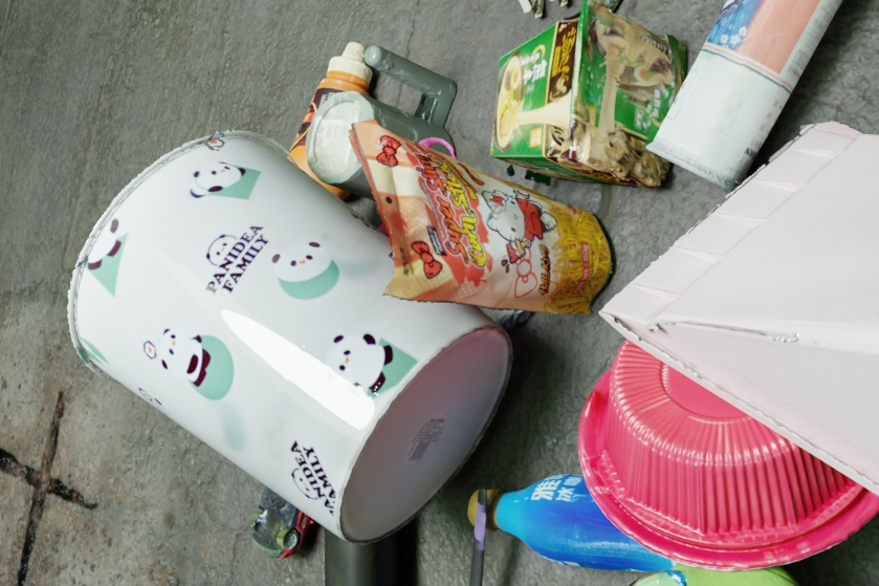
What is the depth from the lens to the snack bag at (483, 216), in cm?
67.5
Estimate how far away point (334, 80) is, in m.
0.856
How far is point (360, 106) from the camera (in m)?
0.773
